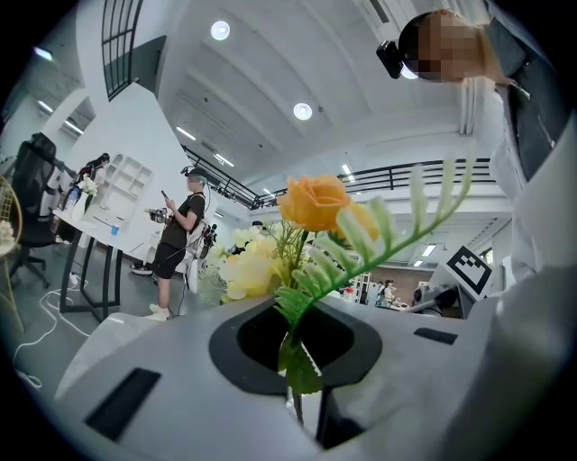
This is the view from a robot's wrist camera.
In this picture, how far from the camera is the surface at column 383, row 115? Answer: Its depth is about 3144 mm.
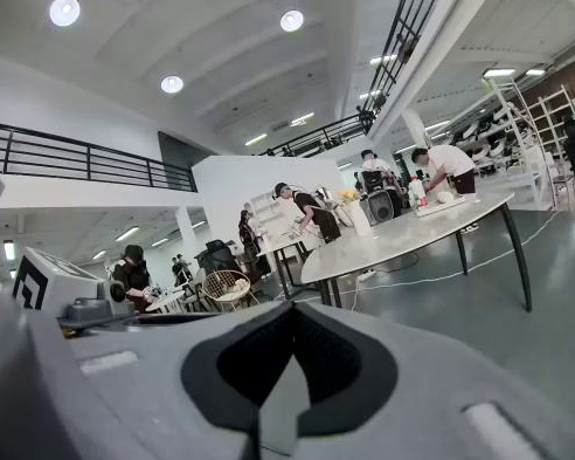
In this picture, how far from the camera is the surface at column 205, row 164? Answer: Its depth is about 4974 mm.
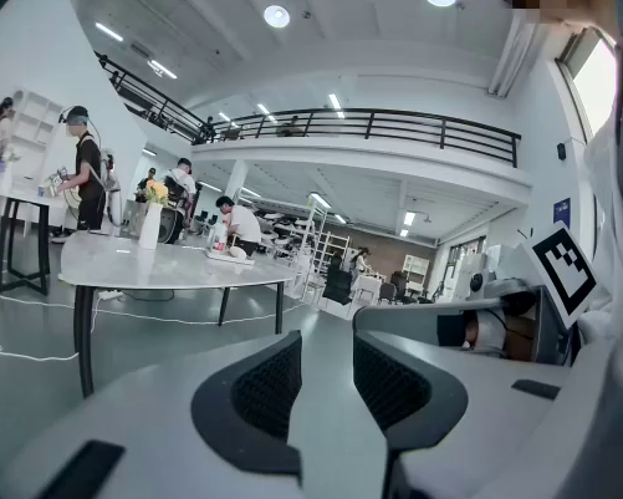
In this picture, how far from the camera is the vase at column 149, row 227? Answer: Its depth is about 818 mm.
